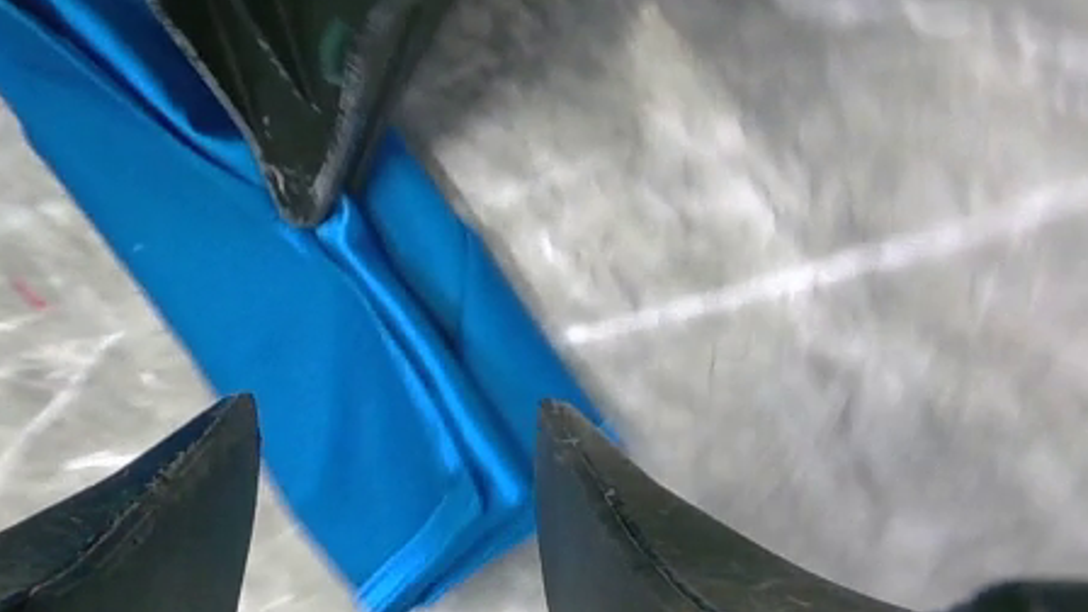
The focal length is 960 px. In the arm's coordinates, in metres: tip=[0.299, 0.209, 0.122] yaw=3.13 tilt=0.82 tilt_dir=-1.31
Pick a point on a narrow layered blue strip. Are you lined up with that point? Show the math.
Narrow layered blue strip: at (392, 358)
Spot straight below the gripper: (512, 345)
Error right in the picture ≈ -0.029 m
Error up in the picture ≈ -0.003 m
Picture right, in the arm's axes = (cos(yaw), sin(yaw)) = (cos(3.13), sin(3.13)) = (-1.000, 0.012)
Picture up, in the arm's axes = (-sin(yaw), cos(yaw)) = (-0.012, -1.000)
Move = error right × picture right + error up × picture up = -0.029 × (-1.000, 0.012) + (-0.003) × (-0.012, -1.000) = (0.029, 0.003) m
New position = tip + move = (0.299, 0.209) + (0.029, 0.003) = (0.328, 0.212) m
Length of the move = √(0.029² + 0.003²) = 0.029 m
Lined up (within 0.02 m)? 0.029 ≥ 0.02, so no
